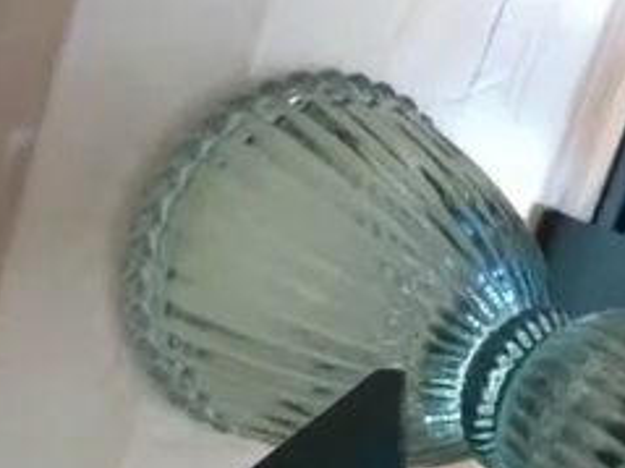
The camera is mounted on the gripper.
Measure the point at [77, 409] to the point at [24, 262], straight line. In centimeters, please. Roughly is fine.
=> 3 cm
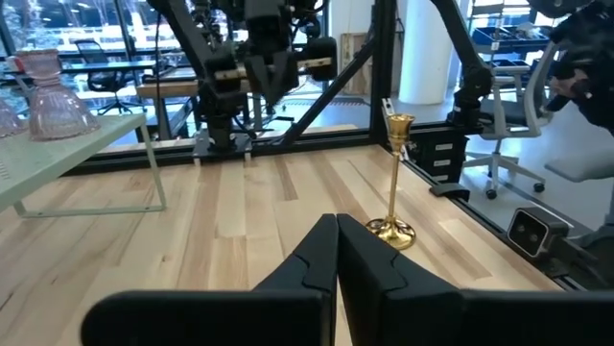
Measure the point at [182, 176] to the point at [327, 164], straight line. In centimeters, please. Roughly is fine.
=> 30 cm
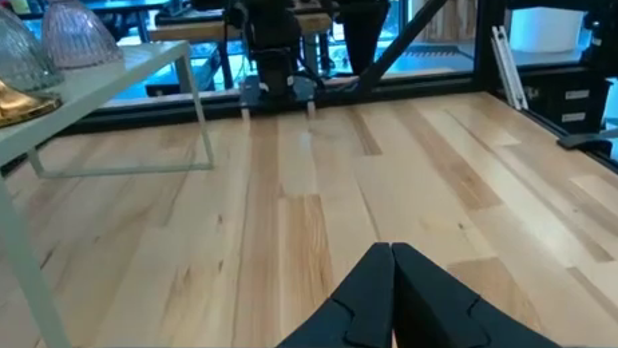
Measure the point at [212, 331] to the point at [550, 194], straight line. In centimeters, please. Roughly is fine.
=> 35 cm
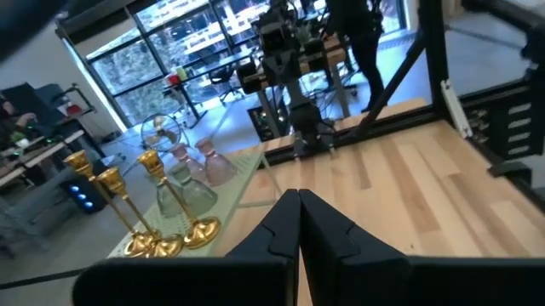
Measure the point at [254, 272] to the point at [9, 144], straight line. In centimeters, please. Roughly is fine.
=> 449 cm
